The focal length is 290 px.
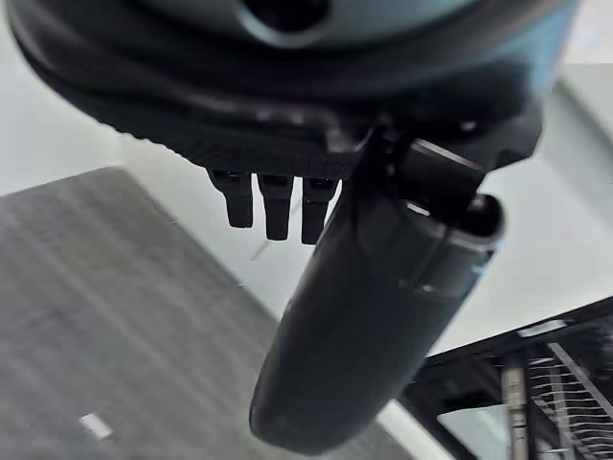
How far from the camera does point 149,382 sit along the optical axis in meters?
0.63

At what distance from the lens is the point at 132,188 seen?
831 millimetres

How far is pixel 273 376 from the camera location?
0.264 ft

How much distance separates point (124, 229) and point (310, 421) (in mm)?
884

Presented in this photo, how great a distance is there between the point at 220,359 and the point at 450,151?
2.678 feet

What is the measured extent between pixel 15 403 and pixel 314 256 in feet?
2.41

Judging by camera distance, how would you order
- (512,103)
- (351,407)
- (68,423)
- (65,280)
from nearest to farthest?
(512,103), (351,407), (68,423), (65,280)

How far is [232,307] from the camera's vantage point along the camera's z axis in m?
0.85

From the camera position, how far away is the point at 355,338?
0.200 ft

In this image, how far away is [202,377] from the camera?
0.70m

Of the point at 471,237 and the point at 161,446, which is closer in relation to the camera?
the point at 471,237

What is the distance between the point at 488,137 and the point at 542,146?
1.296 feet

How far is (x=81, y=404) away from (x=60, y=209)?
1.514 ft

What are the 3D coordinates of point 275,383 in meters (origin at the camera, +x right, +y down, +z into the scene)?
(-0.012, 0.039, 0.080)

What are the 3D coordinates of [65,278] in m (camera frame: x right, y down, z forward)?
(-0.557, 0.084, 0.642)

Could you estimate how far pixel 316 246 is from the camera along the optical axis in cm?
6.6

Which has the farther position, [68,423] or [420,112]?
[68,423]

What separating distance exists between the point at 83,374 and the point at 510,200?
0.82m

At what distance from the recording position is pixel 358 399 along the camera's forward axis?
70mm

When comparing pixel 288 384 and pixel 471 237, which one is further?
pixel 288 384

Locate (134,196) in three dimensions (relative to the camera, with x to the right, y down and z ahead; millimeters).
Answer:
(-536, -127, 852)

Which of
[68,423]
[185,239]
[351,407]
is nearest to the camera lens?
[351,407]

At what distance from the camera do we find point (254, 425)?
95 mm
